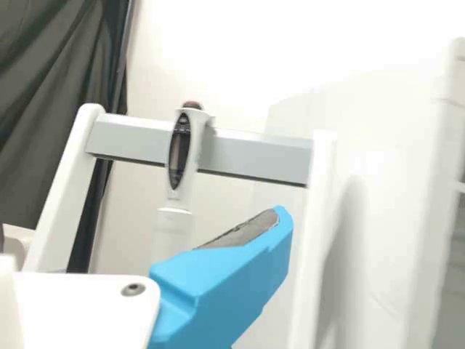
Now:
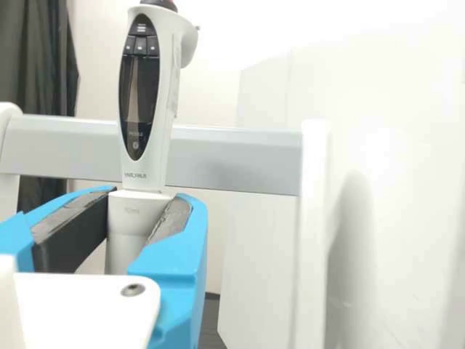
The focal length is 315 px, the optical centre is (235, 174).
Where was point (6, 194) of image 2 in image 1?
[85, 169]
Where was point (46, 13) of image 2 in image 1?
[108, 57]
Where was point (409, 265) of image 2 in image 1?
[391, 242]
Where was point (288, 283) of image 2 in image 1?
[295, 276]
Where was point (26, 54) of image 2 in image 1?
[86, 88]
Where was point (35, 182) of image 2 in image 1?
hidden
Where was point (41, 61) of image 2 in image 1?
[98, 95]
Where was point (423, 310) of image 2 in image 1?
[401, 277]
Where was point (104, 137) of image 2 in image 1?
[165, 132]
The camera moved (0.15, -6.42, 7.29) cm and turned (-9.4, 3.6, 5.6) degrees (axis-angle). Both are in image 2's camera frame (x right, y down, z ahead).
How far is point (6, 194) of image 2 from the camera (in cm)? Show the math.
Same point in image 1: (85, 169)
Lens distortion: small
Corrected for the turn = (85, 169) rotated by (9.4, -3.6, -5.6) degrees = (55, 132)
Parallax in y = 132 - 194 = -62 px
Pixels from centre = 132 - 174 = -42 px
Depth = (focal length * move down - pixels from centre * move ahead) / parallax = (315 * (-6.42) - (-42) * 7.29) / (-62) = (-2022.3 - (-306.18)) / (-62) = -1716.12 / (-62) = 27.7 cm
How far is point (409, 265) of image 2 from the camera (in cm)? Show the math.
Same point in image 1: (391, 242)
Lens distortion: small
Corrected for the turn = (391, 242) rotated by (9.4, -3.6, -5.6) degrees = (368, 174)
Parallax in y = 174 - 265 = -91 px
Pixels from centre = 174 - 174 = 0 px
Depth = (focal length * move down - pixels from centre * move ahead) / parallax = (315 * (-6.42) - 0 * 7.29) / (-91) = (-2022.3 - 0) / (-91) = -2022.3 / (-91) = 22.2 cm
